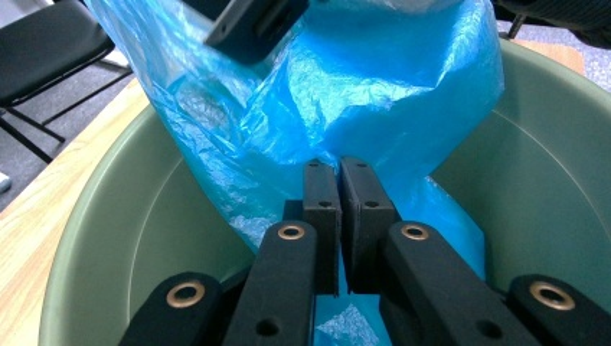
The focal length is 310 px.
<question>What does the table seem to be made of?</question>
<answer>The table seems to be made of light-coloured wood or a wood-look laminate.</answer>
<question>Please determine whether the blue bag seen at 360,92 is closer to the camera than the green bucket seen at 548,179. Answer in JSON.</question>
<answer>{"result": true}</answer>
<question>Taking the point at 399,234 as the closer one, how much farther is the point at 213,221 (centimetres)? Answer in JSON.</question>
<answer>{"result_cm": 11.8}</answer>
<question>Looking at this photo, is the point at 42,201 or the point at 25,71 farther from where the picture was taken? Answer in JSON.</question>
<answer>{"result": "point at 25,71"}</answer>
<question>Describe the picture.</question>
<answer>A black gripper holds a crumpled blue plastic bag in a round green container on a wooden table, with a black chair in the background.</answer>
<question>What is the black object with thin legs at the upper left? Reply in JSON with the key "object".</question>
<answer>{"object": "chair"}</answer>
